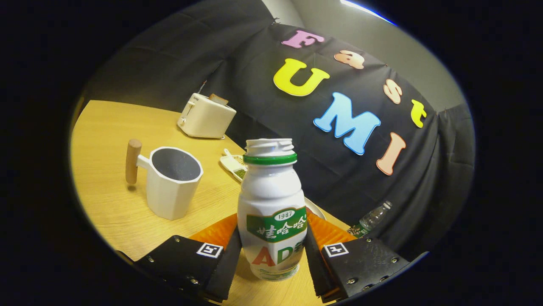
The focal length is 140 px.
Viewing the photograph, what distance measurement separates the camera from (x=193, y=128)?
1.779 feet

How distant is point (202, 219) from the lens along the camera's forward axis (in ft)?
0.736

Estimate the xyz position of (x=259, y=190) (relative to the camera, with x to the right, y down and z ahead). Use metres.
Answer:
(-0.010, 0.023, 0.087)

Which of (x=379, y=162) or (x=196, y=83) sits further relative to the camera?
(x=196, y=83)

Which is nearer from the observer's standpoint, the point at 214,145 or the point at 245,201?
the point at 245,201

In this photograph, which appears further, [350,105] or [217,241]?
[350,105]

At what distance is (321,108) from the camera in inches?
30.18

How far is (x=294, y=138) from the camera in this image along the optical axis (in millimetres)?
814

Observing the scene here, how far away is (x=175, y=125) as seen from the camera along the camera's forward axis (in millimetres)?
608

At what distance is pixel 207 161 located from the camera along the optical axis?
18.47 inches

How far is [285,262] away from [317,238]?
0.139 ft

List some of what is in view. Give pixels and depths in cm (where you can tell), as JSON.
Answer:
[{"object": "wooden handle", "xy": [133, 162]}, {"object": "green neck ring", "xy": [270, 160]}, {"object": "toaster", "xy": [206, 115], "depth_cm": 55.2}, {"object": "light wooden counter", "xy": [110, 127]}]

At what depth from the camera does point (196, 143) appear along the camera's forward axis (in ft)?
1.828

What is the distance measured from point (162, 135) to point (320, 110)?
844 mm

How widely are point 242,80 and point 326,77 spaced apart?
2.052ft

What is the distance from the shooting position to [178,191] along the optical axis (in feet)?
0.511

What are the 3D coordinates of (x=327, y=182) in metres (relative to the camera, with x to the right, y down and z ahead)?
(0.310, 0.165, 0.769)

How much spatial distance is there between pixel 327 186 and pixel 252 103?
2.556ft
